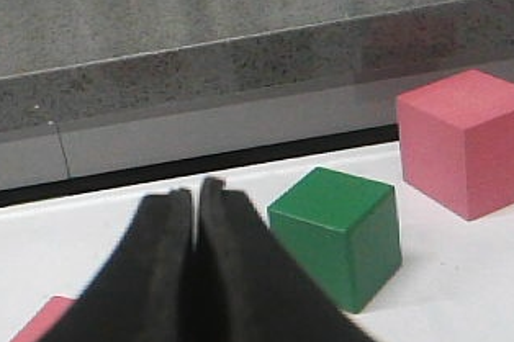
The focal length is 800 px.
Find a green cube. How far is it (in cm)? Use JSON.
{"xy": [334, 221], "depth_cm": 40.0}
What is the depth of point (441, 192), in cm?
48.1
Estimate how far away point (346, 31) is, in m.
0.535
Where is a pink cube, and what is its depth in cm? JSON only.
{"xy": [473, 128], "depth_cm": 44.7}
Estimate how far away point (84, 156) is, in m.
0.577
